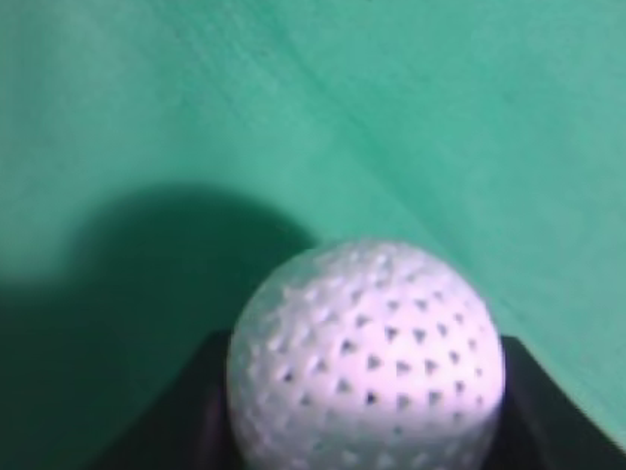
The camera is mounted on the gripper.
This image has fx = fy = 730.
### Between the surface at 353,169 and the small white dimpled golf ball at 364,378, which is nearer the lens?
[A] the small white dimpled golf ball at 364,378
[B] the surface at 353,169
A

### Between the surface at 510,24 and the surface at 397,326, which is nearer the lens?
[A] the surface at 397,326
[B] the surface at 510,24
A

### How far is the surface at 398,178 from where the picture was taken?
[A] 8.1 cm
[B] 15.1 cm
B

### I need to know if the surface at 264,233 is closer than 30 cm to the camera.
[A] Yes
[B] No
A

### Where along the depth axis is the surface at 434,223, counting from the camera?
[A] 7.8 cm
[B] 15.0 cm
B

